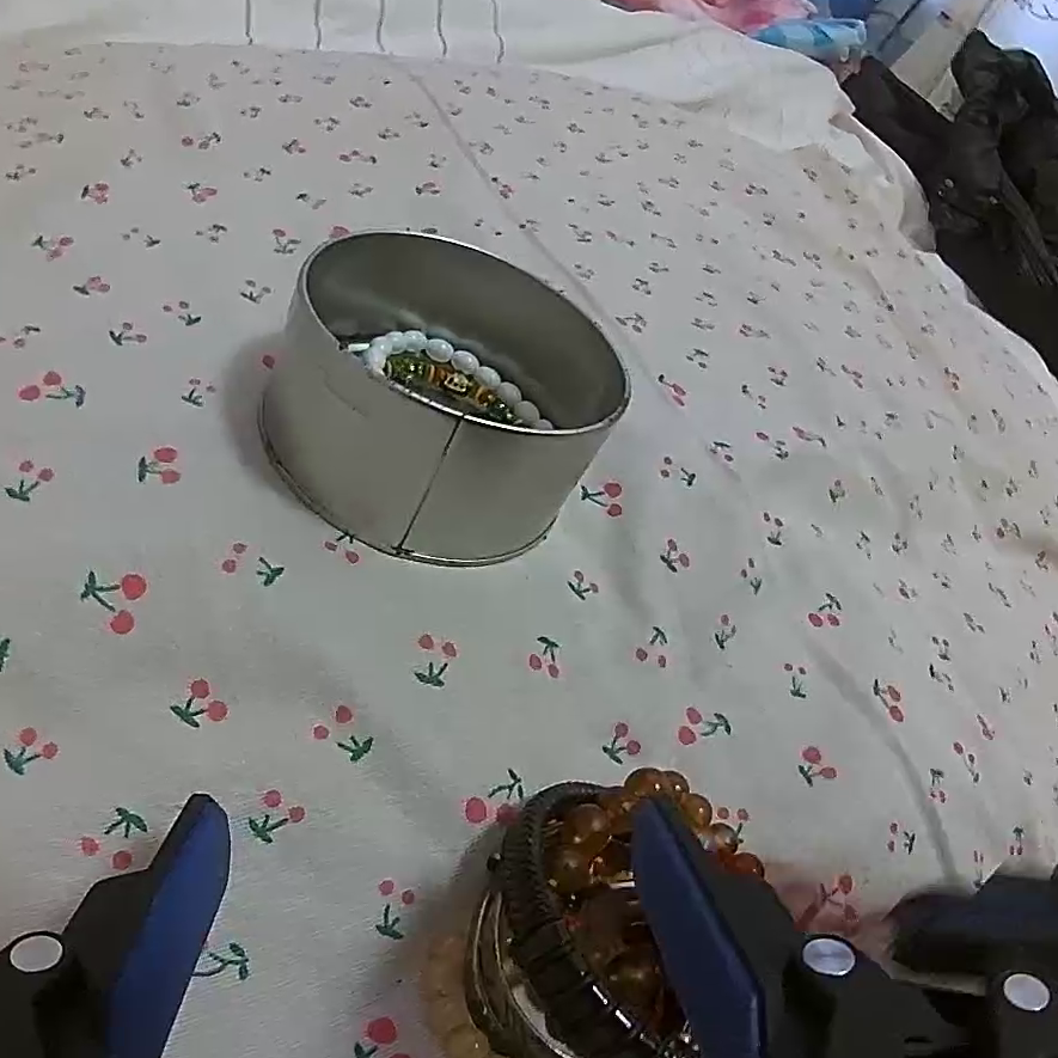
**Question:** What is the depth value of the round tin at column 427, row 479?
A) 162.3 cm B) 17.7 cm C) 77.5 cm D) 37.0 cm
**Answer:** B

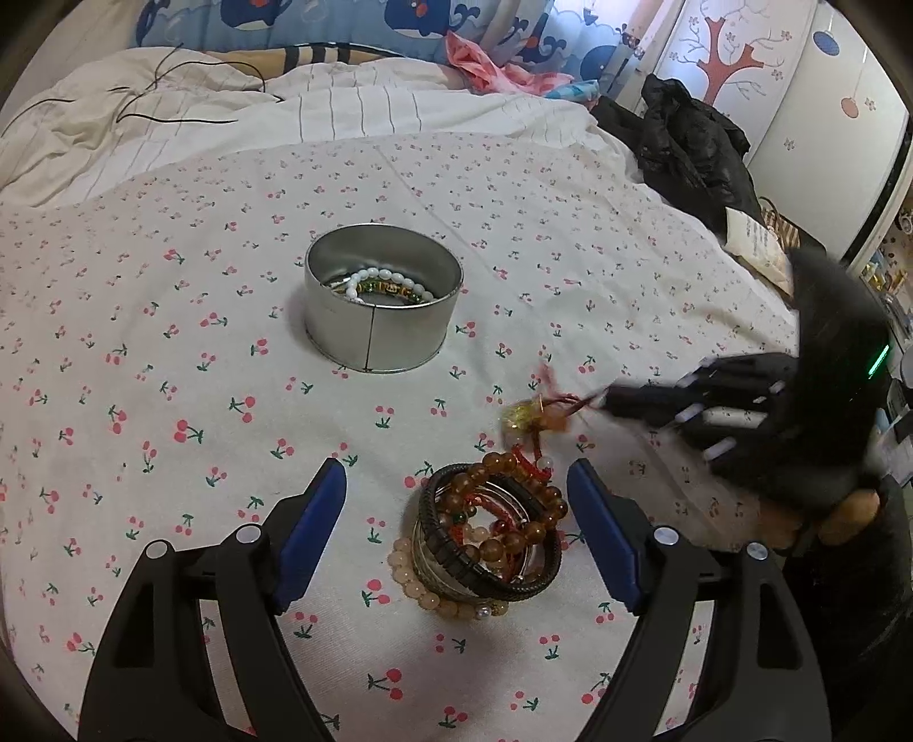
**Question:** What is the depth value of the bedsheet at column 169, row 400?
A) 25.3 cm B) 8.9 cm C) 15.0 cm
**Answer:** C

